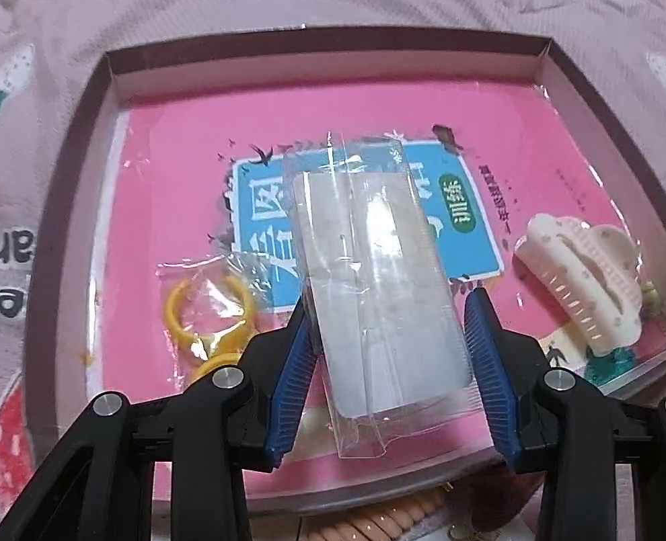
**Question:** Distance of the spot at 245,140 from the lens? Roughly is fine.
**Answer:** about 213mm

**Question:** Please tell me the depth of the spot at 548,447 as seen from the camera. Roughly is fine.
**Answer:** about 63mm

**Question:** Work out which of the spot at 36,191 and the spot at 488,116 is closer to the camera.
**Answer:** the spot at 36,191

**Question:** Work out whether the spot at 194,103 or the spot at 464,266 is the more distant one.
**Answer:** the spot at 194,103

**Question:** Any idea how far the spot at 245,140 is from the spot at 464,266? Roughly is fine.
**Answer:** about 131mm

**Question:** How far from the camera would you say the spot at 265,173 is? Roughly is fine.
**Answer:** about 203mm

